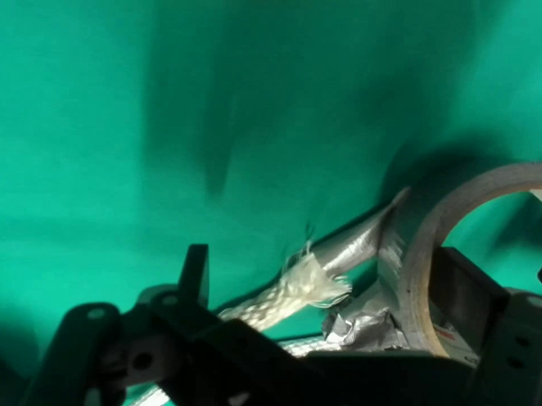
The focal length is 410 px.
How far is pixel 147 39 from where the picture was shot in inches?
5.70

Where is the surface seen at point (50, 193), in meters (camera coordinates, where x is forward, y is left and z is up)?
(0.179, 0.099, 0.004)

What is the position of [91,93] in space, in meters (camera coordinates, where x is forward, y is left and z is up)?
(0.154, 0.068, 0.042)

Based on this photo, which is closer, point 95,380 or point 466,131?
point 95,380

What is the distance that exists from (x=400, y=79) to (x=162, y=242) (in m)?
0.133

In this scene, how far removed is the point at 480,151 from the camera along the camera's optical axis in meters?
0.198

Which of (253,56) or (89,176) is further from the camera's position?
(89,176)

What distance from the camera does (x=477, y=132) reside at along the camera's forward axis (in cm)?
19.1

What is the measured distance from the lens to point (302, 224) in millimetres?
212

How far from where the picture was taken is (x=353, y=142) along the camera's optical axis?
18.6 centimetres

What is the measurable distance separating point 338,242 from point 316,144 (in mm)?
59

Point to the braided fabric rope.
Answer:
[284,296]

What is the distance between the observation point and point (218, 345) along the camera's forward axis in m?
0.088

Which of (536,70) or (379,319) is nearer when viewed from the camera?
(536,70)

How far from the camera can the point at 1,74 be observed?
14.3 centimetres

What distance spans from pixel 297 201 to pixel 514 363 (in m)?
0.124

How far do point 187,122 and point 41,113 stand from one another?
0.184ft

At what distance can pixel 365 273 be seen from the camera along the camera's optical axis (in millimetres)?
235
